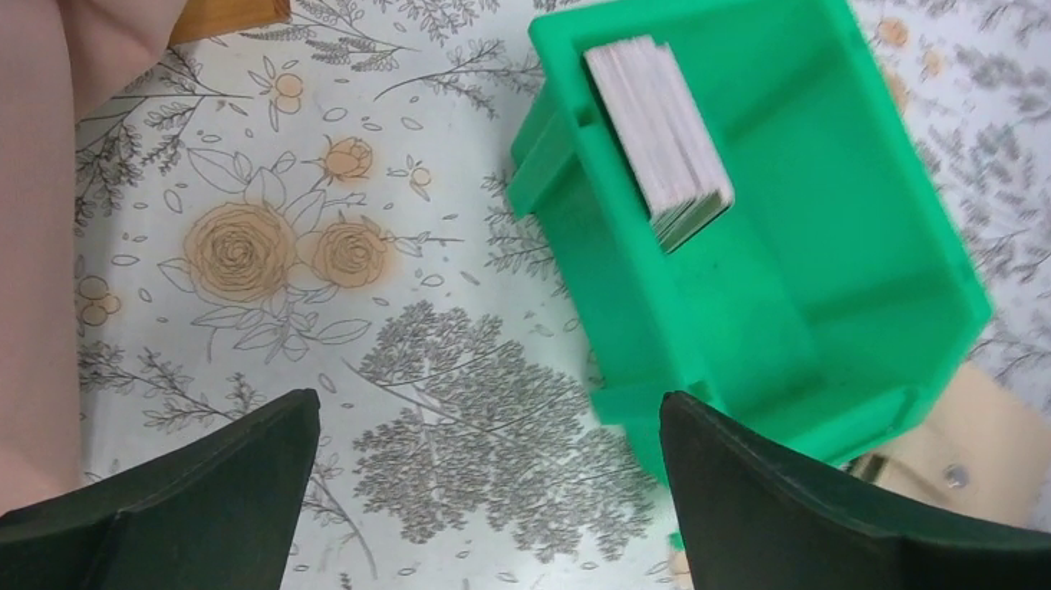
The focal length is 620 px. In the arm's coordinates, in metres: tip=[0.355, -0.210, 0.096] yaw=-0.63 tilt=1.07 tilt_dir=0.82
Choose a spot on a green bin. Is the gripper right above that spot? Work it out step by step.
Green bin: at (807, 336)
Going straight down, the gripper lands at: (439, 419)
Error right in the image: about 0.164 m
Error up in the image: about 0.039 m
Image right, in the arm's axes = (cos(yaw), sin(yaw)) = (cos(-0.63), sin(-0.63)) = (0.808, -0.589)
Image up, in the arm's axes = (-sin(yaw), cos(yaw)) = (0.589, 0.808)
Move = error right * image right + error up * image up = 0.164 * (0.808, -0.589) + 0.039 * (0.589, 0.808) = (0.155, -0.065) m
New position = tip + move = (0.355, -0.210) + (0.155, -0.065) = (0.510, -0.275) m
Length of the move = sqrt(0.155^2 + (-0.065)^2) = 0.168 m
Lined up (within 0.02 m)? 0.168 >= 0.02, so no
